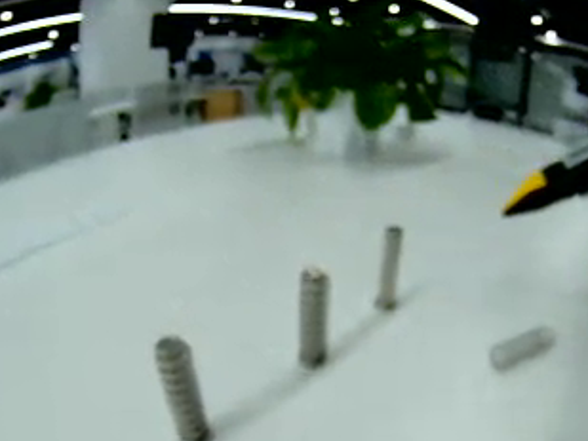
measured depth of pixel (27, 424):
17 centimeters
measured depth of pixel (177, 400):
15 centimeters
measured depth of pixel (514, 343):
21 centimeters
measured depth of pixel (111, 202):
52 centimeters
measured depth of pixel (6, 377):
21 centimeters
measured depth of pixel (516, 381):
20 centimeters
